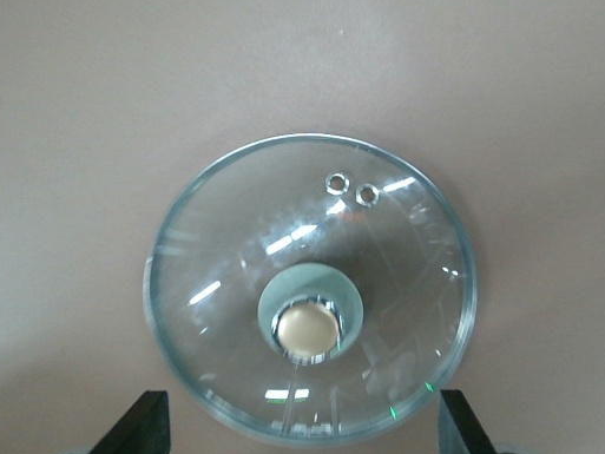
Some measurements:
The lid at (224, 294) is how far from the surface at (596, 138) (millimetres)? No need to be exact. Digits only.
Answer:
283
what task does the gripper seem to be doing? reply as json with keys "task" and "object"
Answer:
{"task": "reaching to pick up or having just put down", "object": "glass lid"}
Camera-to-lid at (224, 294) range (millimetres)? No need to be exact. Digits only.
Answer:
336
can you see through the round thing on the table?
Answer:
yes, it's clear glass
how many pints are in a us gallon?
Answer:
8 pints
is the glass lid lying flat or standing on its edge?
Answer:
it's lying flat on the surface with its knob facing up.
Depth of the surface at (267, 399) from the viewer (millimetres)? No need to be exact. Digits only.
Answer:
353
